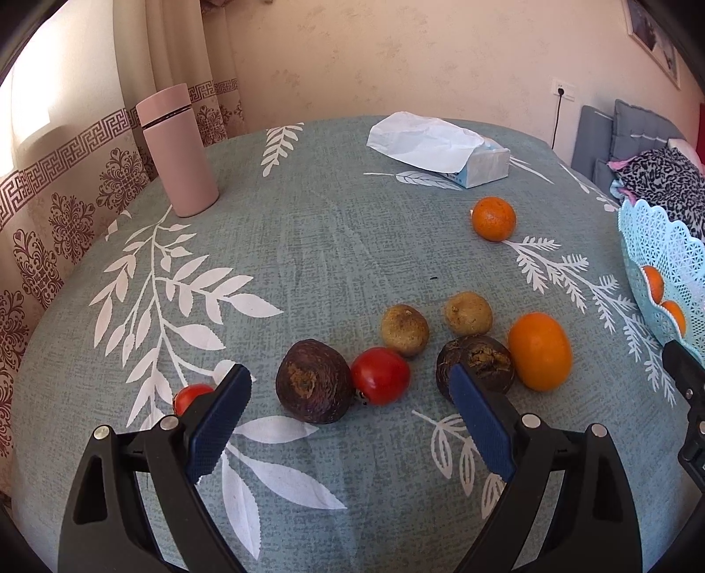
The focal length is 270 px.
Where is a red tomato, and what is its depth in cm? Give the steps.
Position in the image: (380, 373)
Opposite edges: (360, 354), (401, 395)
Size in the image = sqrt((401 - 360)**2 + (395 - 354)**2) = 58 px
Real size ~ 2.7 cm
Distance = focal length * real size / size in the image = 270 * 2.7 / 58 = 12.6 cm
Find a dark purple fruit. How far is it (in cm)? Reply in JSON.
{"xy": [314, 381], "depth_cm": 11.5}
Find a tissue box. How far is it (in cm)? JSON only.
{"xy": [488, 161], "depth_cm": 25.3}
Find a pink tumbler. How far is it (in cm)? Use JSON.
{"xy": [167, 118], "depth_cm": 19.4}
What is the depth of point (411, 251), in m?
0.20
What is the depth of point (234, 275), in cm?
19.7
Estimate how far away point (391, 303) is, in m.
0.17
